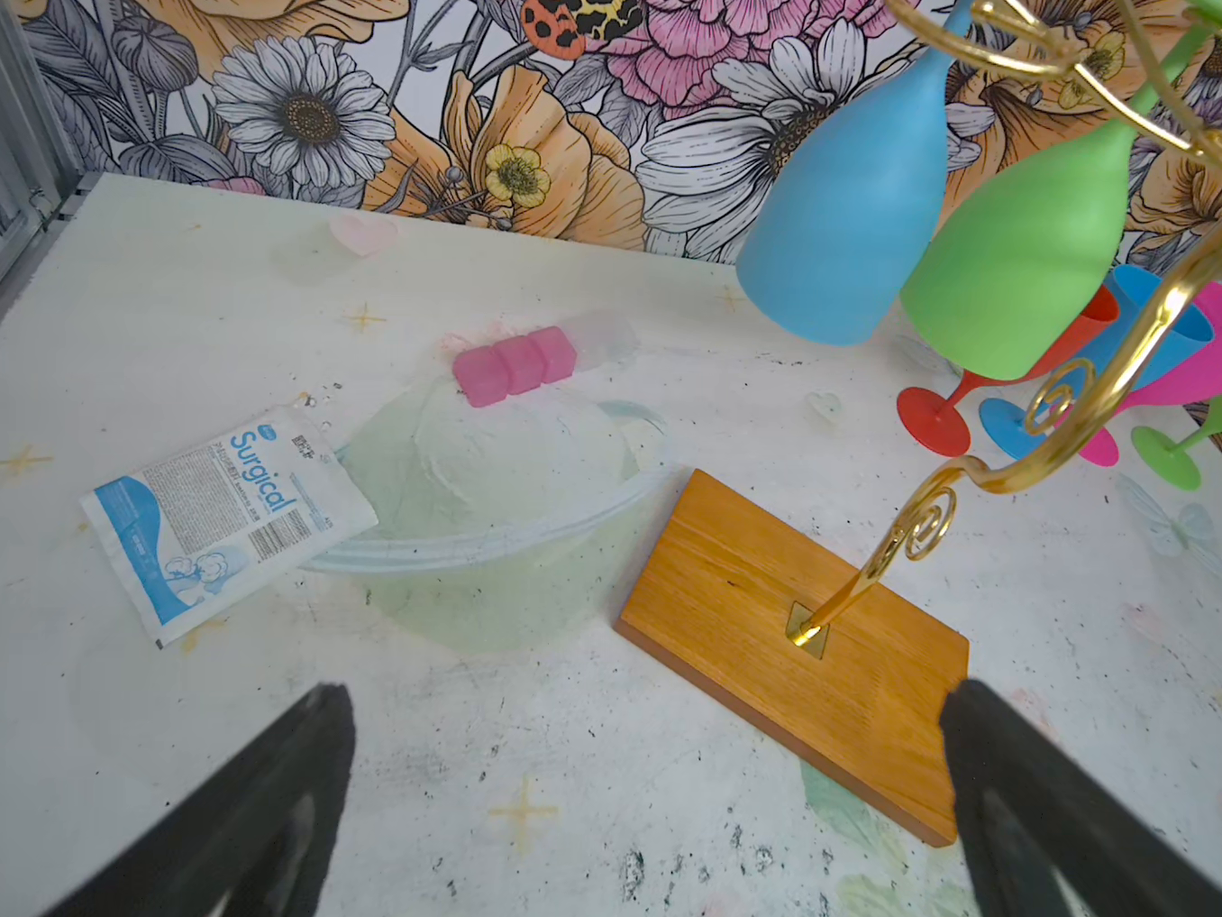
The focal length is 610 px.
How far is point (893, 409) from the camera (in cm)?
57.1
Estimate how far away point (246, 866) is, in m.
0.07
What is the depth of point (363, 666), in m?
0.32
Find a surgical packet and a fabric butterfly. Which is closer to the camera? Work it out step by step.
Surgical packet: pixel (236, 509), depth ≈ 33.9 cm
Fabric butterfly: pixel (579, 9), depth ≈ 46.5 cm
Compare the depths: 33.9 < 46.5
Answer: surgical packet
